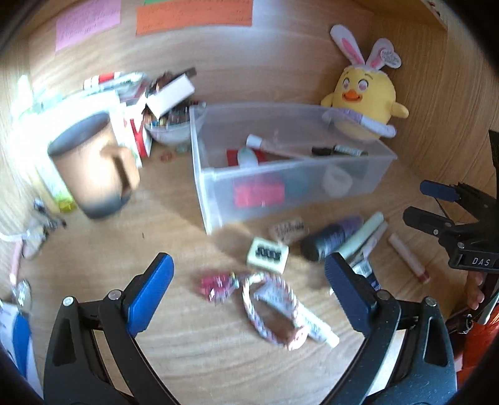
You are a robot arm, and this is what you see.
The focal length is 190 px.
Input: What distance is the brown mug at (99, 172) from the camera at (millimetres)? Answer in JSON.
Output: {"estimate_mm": 151}
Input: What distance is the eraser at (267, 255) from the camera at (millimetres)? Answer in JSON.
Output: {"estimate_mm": 162}
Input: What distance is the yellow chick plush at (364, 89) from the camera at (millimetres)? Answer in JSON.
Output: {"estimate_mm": 272}
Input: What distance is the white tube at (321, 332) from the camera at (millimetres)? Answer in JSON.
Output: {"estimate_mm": 116}
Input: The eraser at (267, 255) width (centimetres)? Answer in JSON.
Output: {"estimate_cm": 3.4}
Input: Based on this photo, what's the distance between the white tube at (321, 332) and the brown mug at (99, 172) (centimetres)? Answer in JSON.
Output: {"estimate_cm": 25.1}
